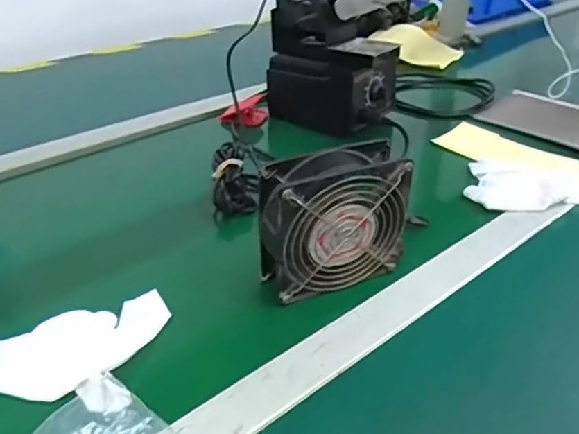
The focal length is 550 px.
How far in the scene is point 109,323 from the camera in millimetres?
428

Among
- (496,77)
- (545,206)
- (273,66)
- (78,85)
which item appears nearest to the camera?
(545,206)

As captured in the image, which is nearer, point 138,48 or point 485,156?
point 485,156

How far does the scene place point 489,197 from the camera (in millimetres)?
586

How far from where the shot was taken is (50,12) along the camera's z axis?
1.854 m

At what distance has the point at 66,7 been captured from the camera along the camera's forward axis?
181.4cm

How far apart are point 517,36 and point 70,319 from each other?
144.7 cm

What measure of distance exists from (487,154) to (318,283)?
342mm

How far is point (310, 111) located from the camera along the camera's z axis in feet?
2.438

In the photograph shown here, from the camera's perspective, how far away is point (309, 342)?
430 millimetres

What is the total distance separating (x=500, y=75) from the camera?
1589mm

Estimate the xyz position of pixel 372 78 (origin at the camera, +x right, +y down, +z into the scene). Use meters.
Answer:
(0.111, -0.184, 0.731)

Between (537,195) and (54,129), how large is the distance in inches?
31.73

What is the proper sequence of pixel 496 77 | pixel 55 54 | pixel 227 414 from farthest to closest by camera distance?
1. pixel 55 54
2. pixel 496 77
3. pixel 227 414

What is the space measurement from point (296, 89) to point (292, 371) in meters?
0.443

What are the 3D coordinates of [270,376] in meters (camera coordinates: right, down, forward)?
(-0.013, 0.115, 0.402)

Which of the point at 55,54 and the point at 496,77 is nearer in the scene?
the point at 496,77

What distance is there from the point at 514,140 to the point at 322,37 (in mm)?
293

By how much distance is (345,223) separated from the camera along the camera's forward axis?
1.487 ft

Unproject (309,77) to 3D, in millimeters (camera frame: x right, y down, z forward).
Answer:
(27, -184, 727)

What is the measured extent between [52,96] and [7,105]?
7.1cm

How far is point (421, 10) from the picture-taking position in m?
1.214

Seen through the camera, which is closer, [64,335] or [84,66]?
[64,335]
